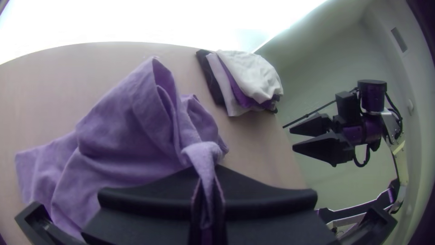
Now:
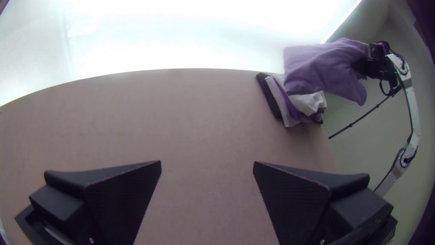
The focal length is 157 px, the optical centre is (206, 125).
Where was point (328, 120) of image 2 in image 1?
[283, 106]
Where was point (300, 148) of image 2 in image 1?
[248, 142]
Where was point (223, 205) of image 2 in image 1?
hidden
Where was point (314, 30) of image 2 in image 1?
[276, 13]
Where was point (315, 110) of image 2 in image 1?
[269, 97]
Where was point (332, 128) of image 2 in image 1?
[287, 117]
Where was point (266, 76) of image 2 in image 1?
[208, 53]
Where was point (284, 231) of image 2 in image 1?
on the gripper
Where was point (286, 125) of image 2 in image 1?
[230, 113]
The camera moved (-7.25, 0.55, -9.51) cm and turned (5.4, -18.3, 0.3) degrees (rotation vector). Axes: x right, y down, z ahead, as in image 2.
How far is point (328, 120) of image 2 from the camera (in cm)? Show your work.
Same point in image 1: (283, 106)
Lens distortion: too large to triangulate
Estimated depth ≈ 131.6 cm
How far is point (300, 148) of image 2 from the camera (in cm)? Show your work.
Same point in image 1: (248, 142)
Lens distortion: too large to triangulate
Estimated depth ≈ 44.5 cm
